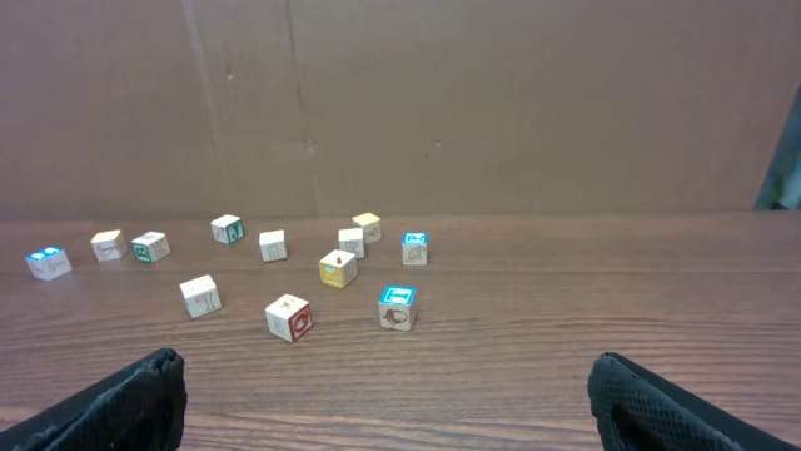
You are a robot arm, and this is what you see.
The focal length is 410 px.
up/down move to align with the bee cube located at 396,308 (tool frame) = Down 16cm
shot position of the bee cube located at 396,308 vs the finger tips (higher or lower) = Higher
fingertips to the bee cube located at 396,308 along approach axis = 24cm
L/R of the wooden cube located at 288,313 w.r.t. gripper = Left
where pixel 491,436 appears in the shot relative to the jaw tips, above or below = Below
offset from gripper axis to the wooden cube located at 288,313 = Left 10cm and down 16cm
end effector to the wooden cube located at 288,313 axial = 24cm
